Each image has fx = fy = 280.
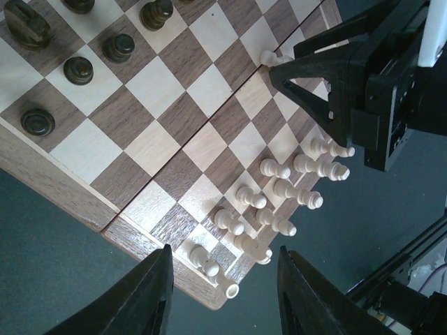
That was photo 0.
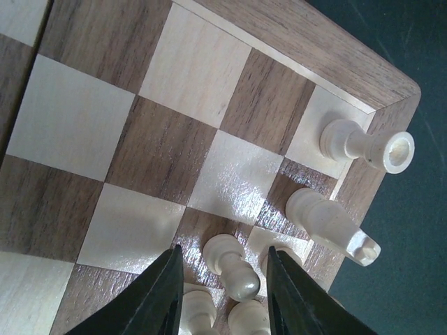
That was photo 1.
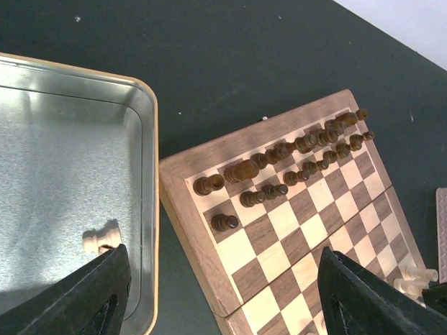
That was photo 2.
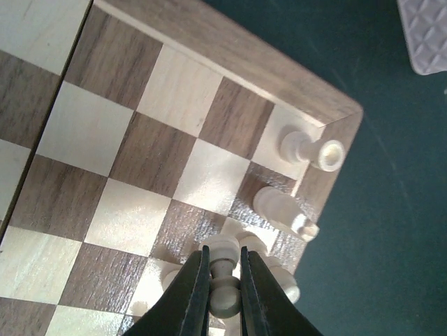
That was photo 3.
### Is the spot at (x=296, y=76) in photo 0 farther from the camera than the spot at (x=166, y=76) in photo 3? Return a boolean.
True

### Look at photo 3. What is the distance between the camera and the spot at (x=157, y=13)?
111 mm.

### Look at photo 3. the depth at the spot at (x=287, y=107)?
139 mm.

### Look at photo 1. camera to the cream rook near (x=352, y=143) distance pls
98 mm.

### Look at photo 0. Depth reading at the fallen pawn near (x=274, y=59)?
226 mm.

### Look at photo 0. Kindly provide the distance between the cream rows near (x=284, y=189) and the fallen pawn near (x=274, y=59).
116 mm.

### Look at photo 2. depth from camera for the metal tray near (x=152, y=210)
205 mm.

